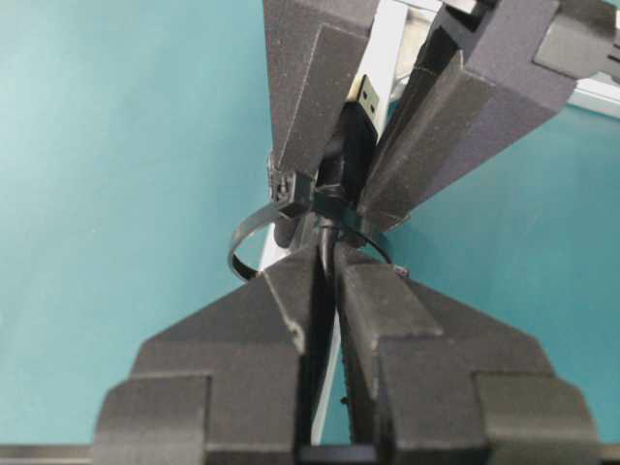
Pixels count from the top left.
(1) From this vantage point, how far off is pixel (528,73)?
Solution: Roughly 10.9 centimeters.
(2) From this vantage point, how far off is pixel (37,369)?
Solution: Roughly 19.9 centimeters.
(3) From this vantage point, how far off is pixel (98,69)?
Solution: Roughly 24.0 centimeters.
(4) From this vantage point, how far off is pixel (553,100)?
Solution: Roughly 11.0 centimeters.
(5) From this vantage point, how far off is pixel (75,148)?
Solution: Roughly 22.7 centimeters.
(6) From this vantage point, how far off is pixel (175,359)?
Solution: Roughly 7.6 centimeters.
